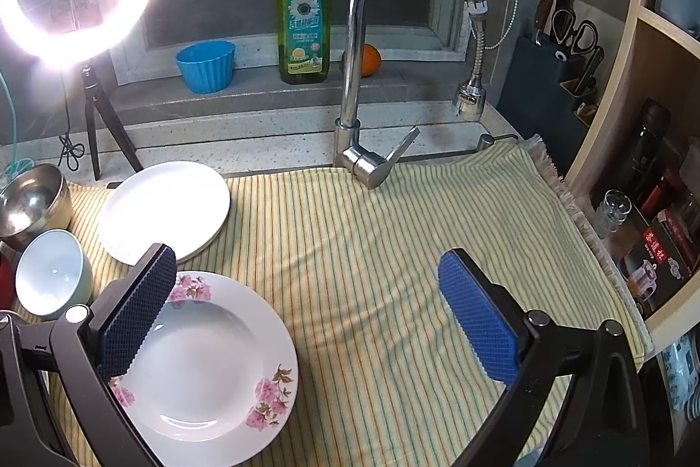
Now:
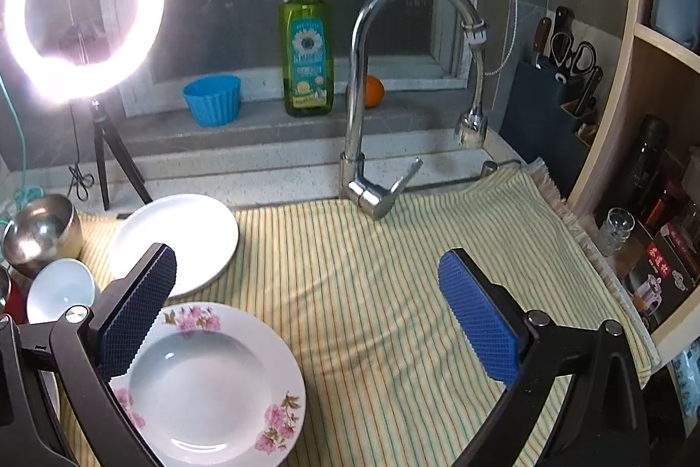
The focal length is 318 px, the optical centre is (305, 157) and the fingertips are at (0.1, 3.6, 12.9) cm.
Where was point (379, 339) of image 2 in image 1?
[373, 310]
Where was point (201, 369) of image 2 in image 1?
[192, 340]
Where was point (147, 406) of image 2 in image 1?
[136, 380]
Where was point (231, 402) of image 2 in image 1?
[222, 376]
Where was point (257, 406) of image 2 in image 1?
[249, 380]
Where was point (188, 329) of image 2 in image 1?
[178, 299]
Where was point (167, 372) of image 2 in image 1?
[156, 343]
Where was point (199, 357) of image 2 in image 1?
[190, 327]
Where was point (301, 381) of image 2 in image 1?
[294, 353]
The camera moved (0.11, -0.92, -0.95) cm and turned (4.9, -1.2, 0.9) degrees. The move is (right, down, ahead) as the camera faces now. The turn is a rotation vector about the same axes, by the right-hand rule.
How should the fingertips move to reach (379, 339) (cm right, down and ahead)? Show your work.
In image 1: (373, 310)
Lens distortion: too large to triangulate
Estimated depth ≈ 28.4 cm
Right of the camera ≈ 7.7 cm
Down from the camera ≈ 18.8 cm
From the fingertips = (right, down, depth) - fingertips = (7.7, 18.8, 28.4) - (0.1, 3.6, 12.9) = (7.6, 15.2, 15.5) cm
Between the fingers? no
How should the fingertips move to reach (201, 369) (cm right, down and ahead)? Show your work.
In image 1: (192, 340)
Lens distortion: too large to triangulate
Estimated depth ≈ 25.4 cm
Right of the camera ≈ -10.4 cm
Down from the camera ≈ 21.2 cm
From the fingertips = (right, down, depth) - fingertips = (-10.4, 21.2, 25.4) - (0.1, 3.6, 12.9) = (-10.5, 17.6, 12.5) cm
Between the fingers? no
